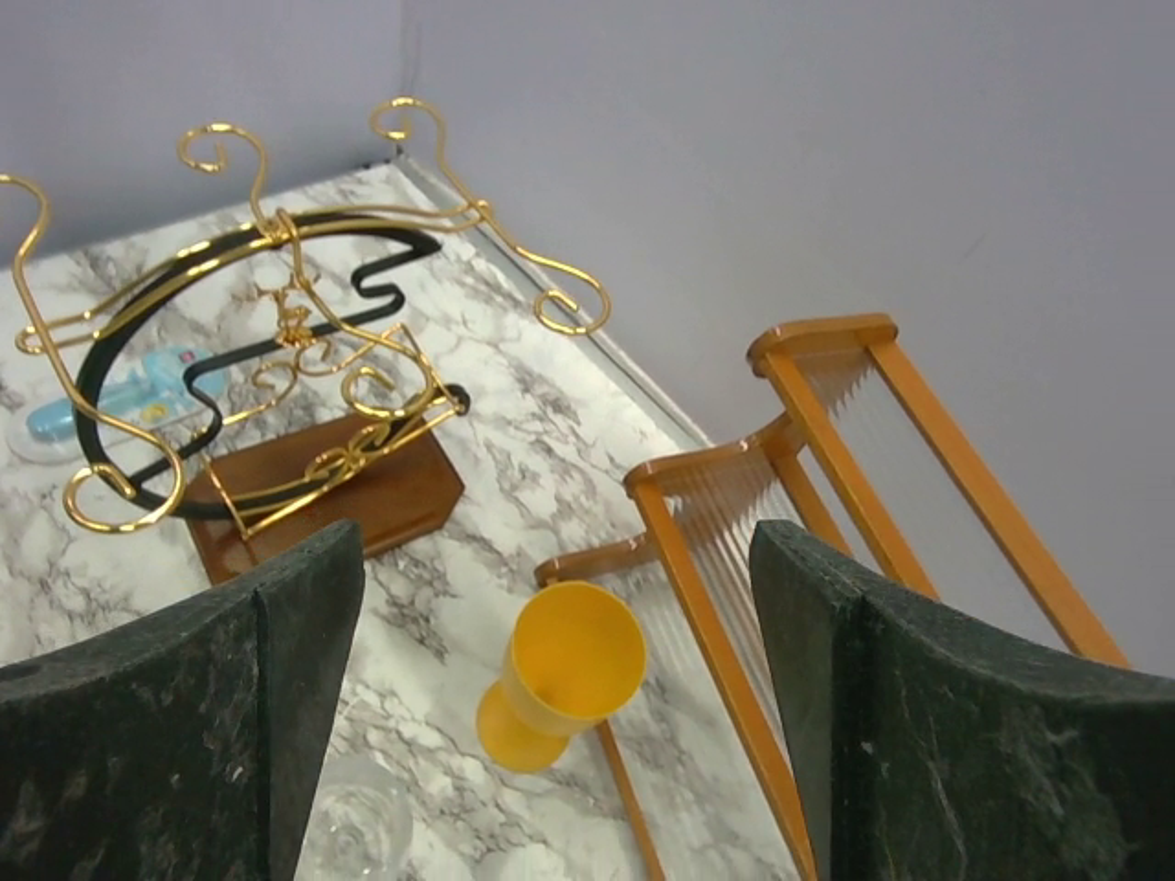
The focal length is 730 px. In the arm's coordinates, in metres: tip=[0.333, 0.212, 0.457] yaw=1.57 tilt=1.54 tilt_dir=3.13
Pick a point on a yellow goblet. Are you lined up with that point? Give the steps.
Yellow goblet: pixel (573, 669)
Spot straight below the gripper: (406, 856)
Offset right in the image ≈ 0.089 m
Offset up in the image ≈ 0.098 m
Image right, in the arm's axes = (cos(yaw), sin(yaw)) = (cos(1.57), sin(1.57)) = (0.001, 1.000)
Image up, in the arm's axes = (-sin(yaw), cos(yaw)) = (-1.000, 0.001)
Move = offset right · image right + offset up · image up = 0.089 · (0.001, 1.000) + 0.098 · (-1.000, 0.001) = (-0.098, 0.089) m
New position = tip + move = (0.333, 0.212) + (-0.098, 0.089) = (0.235, 0.301) m
Distance to move = √((-0.098)² + 0.089²) = 0.132 m
Lined up (within 0.02 m)? 0.132 ≥ 0.02, so no
